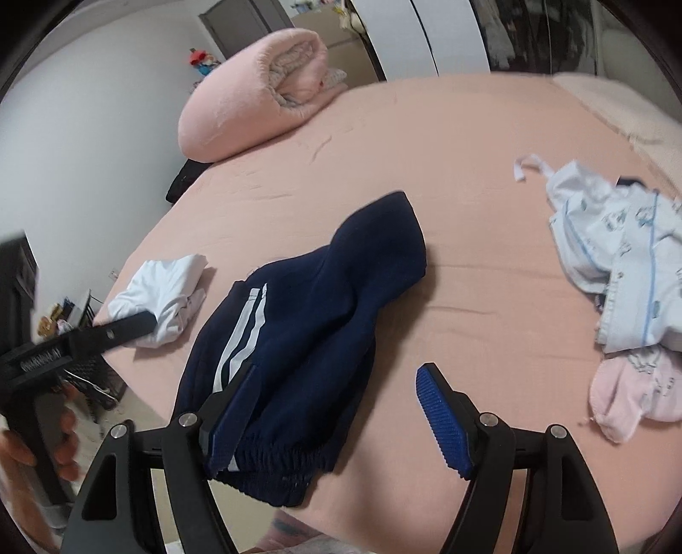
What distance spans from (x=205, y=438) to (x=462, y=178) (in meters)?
0.406

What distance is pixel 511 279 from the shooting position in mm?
218

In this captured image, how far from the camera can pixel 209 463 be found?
0.061 m

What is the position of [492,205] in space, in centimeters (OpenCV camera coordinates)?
(19.1, -11.6, 28.0)

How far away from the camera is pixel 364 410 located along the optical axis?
0.678ft

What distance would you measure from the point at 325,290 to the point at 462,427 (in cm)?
17.9

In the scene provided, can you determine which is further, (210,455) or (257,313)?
(257,313)

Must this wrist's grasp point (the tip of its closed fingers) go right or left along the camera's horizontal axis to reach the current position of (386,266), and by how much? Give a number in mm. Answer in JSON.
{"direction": "right", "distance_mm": 40}

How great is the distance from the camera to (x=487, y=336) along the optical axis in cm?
20.0

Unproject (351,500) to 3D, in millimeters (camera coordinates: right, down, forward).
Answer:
(9, 158, 164)

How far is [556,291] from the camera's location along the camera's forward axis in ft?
0.619

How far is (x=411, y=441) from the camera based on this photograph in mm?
178

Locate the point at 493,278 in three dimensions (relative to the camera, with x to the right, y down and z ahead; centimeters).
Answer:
(14.8, -1.8, 22.7)

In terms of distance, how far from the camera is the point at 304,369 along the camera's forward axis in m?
0.210

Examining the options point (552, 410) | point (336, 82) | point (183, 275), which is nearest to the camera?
point (552, 410)

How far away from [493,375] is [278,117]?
94.8 centimetres

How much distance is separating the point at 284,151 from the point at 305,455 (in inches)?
30.40

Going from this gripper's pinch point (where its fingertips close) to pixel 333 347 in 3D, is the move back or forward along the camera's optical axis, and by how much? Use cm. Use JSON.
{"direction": "forward", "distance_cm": 8.2}

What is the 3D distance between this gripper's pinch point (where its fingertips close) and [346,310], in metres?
0.099

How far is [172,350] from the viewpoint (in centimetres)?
35.2

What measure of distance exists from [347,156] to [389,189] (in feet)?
0.642

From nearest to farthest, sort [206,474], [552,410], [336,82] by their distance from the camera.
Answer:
1. [206,474]
2. [552,410]
3. [336,82]

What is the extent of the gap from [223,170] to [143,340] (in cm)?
78.8

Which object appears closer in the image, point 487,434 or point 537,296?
point 487,434

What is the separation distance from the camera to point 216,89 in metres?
0.672

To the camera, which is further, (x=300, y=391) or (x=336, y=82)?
(x=336, y=82)

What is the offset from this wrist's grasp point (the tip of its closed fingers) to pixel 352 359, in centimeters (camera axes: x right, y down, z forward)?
(0.9, 1.1, 7.1)
